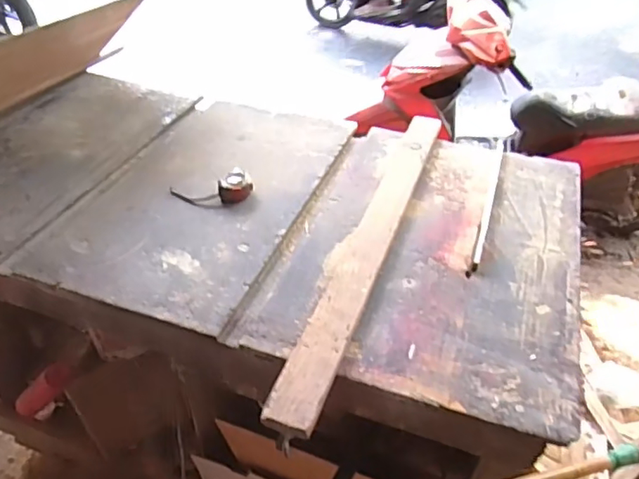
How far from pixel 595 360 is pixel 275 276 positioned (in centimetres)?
151.4

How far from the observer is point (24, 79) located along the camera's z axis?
1391mm

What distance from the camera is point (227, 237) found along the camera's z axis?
1.146m

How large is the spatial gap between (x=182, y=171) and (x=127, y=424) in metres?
0.702

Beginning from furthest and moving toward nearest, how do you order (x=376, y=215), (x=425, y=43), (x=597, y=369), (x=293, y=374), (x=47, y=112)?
(x=425, y=43), (x=597, y=369), (x=47, y=112), (x=376, y=215), (x=293, y=374)

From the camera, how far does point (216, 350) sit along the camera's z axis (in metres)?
0.971

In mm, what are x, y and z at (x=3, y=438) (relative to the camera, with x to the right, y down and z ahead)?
(-988, 623, 1748)

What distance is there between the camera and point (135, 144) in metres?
1.429

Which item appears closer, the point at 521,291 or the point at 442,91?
the point at 521,291

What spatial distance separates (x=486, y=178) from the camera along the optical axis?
53.02 inches

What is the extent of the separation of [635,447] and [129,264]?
146.6cm

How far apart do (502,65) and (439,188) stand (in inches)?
45.42

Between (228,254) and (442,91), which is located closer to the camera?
(228,254)

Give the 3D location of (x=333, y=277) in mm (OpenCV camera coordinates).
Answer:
(26, 71, 1034)

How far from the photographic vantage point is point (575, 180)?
1.336m

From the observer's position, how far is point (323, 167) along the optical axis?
53.57 inches

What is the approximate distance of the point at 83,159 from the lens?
134.9 centimetres

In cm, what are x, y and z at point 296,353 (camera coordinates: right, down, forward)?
(-3.7, 18.2, 88.9)

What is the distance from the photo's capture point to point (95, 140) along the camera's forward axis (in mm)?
1416

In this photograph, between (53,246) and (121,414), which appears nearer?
(53,246)

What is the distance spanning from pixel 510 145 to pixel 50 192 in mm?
2049

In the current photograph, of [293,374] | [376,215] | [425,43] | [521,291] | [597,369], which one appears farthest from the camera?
[425,43]

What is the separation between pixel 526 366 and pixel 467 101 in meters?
1.942
